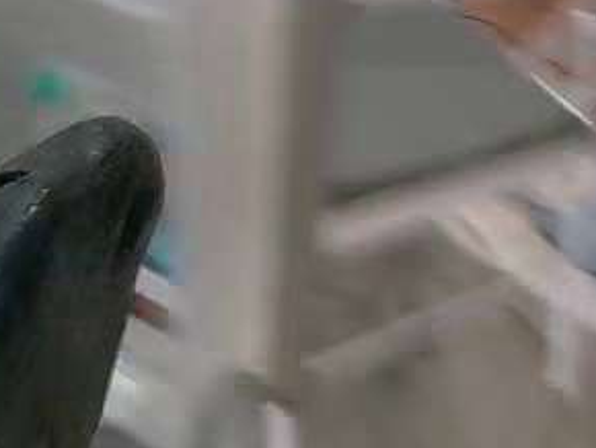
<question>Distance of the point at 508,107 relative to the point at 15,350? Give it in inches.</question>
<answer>34.2 inches.</answer>
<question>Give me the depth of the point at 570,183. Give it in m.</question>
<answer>0.885 meters.</answer>
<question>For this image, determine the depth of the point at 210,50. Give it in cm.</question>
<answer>48.7 centimeters.</answer>
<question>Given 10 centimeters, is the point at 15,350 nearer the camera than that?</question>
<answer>Yep.</answer>
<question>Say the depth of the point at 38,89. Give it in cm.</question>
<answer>74.3 centimeters.</answer>
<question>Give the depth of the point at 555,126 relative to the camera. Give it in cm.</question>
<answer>87.2 centimeters.</answer>
